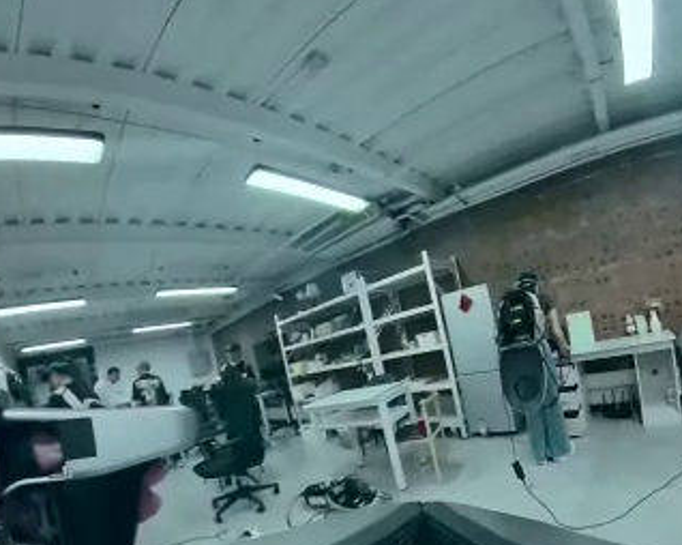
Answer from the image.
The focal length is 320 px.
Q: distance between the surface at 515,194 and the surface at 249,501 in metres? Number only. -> 3.89
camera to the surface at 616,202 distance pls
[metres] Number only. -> 2.29
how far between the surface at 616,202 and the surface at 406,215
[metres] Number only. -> 2.15
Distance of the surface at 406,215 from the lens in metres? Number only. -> 3.58
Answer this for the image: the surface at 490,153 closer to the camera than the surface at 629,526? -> no
